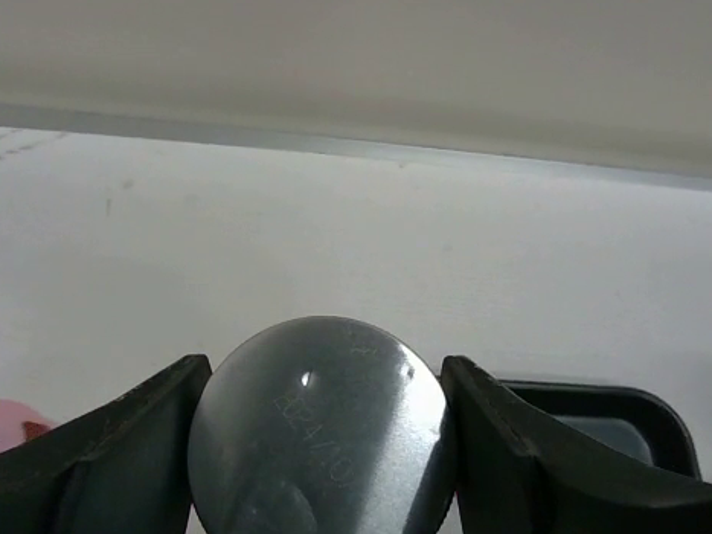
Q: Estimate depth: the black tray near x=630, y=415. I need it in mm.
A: 397
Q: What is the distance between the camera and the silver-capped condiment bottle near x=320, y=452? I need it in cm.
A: 11.8
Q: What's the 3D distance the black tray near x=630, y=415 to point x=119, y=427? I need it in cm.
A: 38.3
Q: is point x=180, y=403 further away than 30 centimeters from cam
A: no
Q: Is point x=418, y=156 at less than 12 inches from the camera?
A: no
